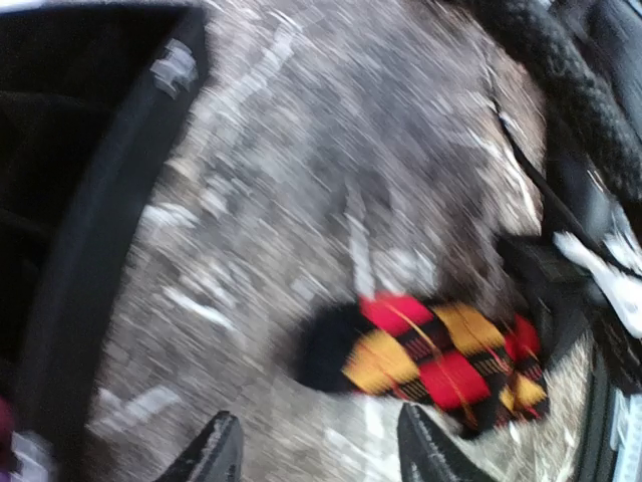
How far into the scene is pixel (390, 402), counting from the camera? Roughly 7.7 inches.
Between pixel (358, 175) and pixel (39, 431), what's closest to the camera? Pixel (39, 431).
what is distance of pixel (178, 251) to the camera Roughly 8.2 inches.
Check whether the distance from the camera to pixel (88, 67) exceeds 4 inches. Write 1 for yes and 0 for no. 1
